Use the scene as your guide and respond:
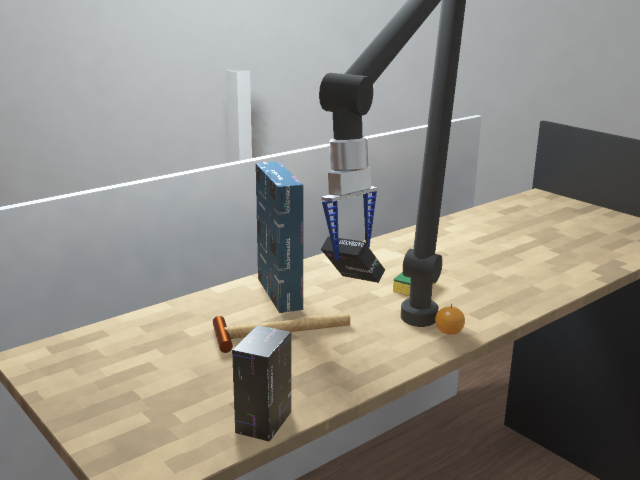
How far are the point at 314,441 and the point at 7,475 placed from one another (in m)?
1.043

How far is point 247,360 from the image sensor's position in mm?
1162

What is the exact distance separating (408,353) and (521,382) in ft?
4.664

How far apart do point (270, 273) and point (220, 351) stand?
0.256m

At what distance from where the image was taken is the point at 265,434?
3.936 ft

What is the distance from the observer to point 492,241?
6.699 feet

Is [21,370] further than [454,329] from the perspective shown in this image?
No

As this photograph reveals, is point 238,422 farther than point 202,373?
No

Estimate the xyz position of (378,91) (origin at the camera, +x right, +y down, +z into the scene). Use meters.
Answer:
(0.359, -0.911, 4.588)

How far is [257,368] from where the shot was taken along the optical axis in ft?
3.807

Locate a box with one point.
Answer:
(354, 260)

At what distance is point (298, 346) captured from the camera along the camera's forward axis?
58.74 inches

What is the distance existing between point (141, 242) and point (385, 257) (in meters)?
0.624

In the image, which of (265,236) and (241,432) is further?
(265,236)

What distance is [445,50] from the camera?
143.5 cm

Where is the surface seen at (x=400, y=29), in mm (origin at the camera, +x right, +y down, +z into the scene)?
(135, -352, 1250)

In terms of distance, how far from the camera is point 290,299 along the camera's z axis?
1623mm

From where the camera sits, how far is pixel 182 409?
1.284 m
